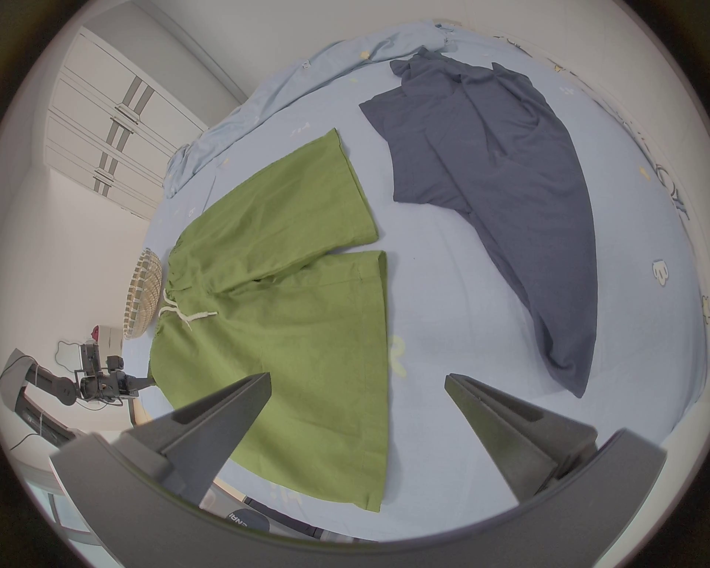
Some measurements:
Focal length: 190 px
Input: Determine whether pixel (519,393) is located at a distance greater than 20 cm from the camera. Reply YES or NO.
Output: NO
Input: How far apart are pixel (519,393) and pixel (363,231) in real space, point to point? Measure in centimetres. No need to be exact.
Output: 21 cm
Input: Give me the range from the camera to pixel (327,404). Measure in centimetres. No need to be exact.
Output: 16 cm
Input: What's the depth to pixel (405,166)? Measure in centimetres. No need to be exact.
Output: 21 cm
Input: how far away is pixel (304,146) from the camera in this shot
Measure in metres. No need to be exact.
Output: 0.30 m
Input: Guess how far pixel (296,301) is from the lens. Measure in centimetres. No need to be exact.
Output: 20 cm
